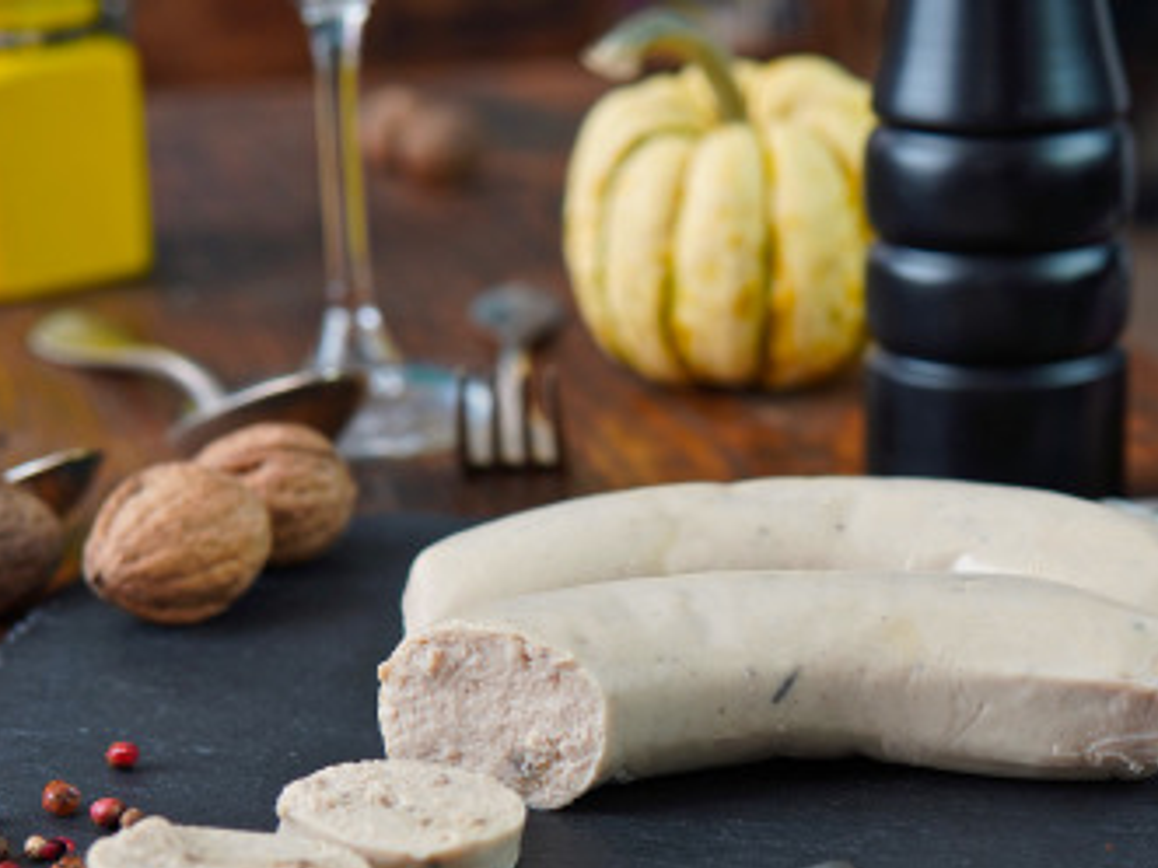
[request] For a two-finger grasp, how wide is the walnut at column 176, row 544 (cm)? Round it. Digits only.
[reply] 3
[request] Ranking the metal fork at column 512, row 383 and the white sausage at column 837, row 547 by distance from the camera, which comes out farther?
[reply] metal fork
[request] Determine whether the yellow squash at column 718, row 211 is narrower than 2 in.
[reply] No
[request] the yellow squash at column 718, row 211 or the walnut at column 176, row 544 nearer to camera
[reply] walnut
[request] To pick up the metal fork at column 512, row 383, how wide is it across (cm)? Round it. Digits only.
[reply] 2
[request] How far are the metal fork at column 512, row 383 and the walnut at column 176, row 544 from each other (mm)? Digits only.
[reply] 132
